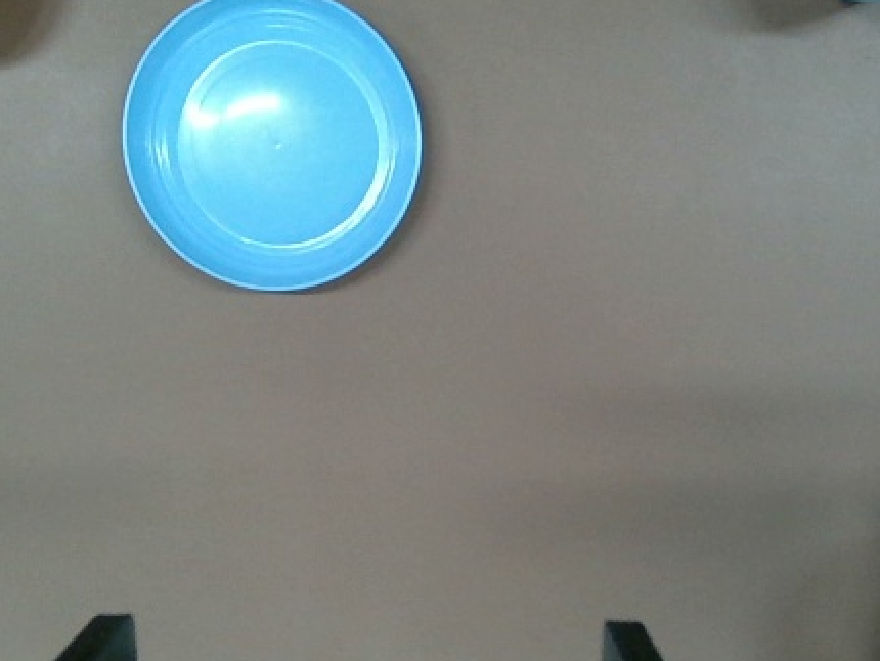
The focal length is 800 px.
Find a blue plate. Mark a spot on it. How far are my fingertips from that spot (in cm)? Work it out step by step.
Where the fingertips would meet: pixel (376, 639), depth ≈ 16.4 cm
Blue plate: pixel (271, 111), depth ≈ 53.9 cm
Ahead = object depth − fingertip depth = 53.9 − 16.4 = 37.5 cm
Right of the fingertips ≈ -9.7 cm
Down from the fingertips ≈ -22.3 cm
Straight-line distance = √(ahead² + right² + down²) = √(37.5² + (-9.7)² + (-22.3)²) = 44.7 cm
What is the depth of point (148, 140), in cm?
53.2
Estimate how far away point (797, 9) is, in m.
0.541
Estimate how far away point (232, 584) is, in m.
0.606
